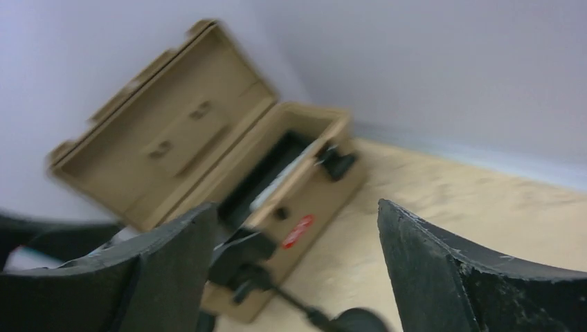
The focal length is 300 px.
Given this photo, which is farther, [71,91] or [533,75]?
[71,91]

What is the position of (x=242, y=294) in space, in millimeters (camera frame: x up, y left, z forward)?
(-187, 85, 449)

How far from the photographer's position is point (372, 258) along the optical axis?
0.534 meters

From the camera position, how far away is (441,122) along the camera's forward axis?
1.845ft

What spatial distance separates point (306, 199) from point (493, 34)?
37.3 centimetres

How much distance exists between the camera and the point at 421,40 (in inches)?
17.69

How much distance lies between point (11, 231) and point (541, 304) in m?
0.380

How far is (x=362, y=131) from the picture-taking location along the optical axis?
30.87 inches

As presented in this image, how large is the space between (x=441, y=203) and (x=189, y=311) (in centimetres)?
50.9

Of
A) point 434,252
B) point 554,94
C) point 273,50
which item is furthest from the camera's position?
point 273,50

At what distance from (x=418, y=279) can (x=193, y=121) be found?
2.098ft

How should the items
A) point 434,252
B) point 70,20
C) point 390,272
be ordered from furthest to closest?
point 70,20, point 390,272, point 434,252

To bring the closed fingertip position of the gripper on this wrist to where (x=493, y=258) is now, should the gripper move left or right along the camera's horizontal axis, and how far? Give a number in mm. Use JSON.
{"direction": "right", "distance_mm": 52}

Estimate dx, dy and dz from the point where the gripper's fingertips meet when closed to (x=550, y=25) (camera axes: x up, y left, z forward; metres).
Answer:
(0.182, -0.274, 0.173)

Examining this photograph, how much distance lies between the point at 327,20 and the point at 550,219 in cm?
48.4

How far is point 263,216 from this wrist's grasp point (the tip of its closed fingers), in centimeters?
35.3

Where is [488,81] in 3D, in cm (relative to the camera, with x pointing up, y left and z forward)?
(12.6, -27.1, 42.6)

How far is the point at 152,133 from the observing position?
0.634 m

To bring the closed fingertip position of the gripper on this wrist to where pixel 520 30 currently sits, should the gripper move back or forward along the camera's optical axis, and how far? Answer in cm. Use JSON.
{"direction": "forward", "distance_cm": 19.7}

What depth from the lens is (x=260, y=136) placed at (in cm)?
70.2

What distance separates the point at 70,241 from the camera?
0.301 m

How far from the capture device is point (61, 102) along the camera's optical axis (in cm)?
57.8

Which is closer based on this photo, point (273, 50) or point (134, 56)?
point (134, 56)

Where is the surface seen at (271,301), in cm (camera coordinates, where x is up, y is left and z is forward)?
(-26.0, 5.6, 59.0)

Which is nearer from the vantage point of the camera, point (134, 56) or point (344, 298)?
point (344, 298)

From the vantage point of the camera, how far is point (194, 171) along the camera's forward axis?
69.4cm

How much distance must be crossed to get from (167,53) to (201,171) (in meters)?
0.257
